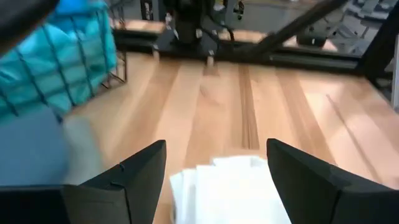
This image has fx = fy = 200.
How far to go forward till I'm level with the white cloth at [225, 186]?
6.4 centimeters
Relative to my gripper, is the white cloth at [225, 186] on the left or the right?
right
